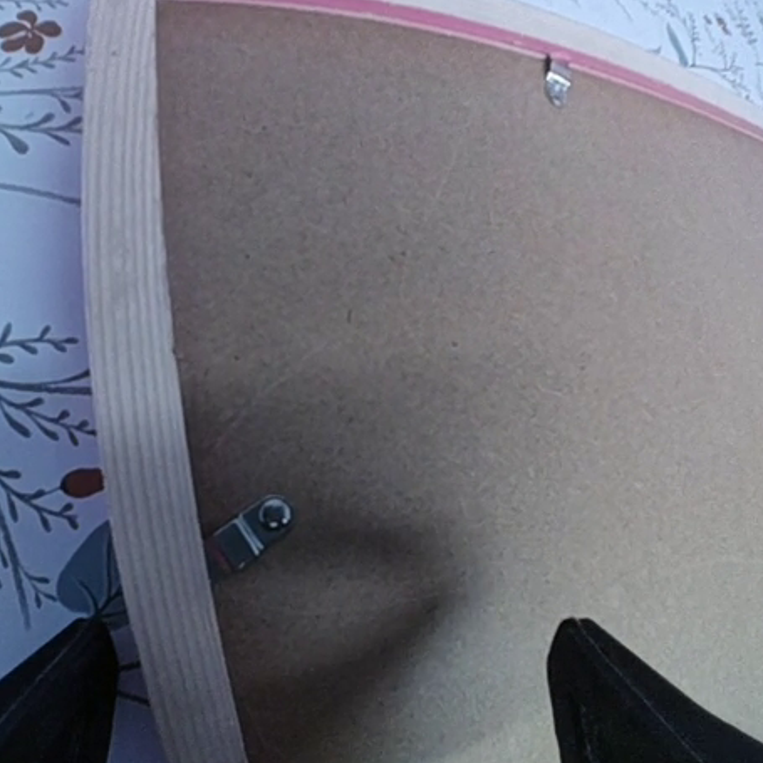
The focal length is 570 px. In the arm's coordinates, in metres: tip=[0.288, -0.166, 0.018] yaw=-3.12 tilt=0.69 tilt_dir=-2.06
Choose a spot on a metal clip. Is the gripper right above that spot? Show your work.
Metal clip: at (240, 542)
Going straight down, the gripper lands at: (306, 635)
Gap right in the image ≈ -0.014 m
Gap up in the image ≈ 0.019 m
Image right, in the arm's axes = (cos(yaw), sin(yaw)) = (cos(-3.12), sin(-3.12)) = (-1.000, -0.022)
Image up, in the arm's axes = (-sin(yaw), cos(yaw)) = (0.022, -1.000)
Move = gap right × image right + gap up × image up = -0.014 × (-1.000, -0.022) + 0.019 × (0.022, -1.000) = (0.014, -0.019) m
New position = tip + move = (0.288, -0.166) + (0.014, -0.019) = (0.302, -0.185) m
Length of the move = √(0.014² + (-0.019)²) = 0.024 m
Lined up (within 0.02 m)? 0.024 ≥ 0.02, so no
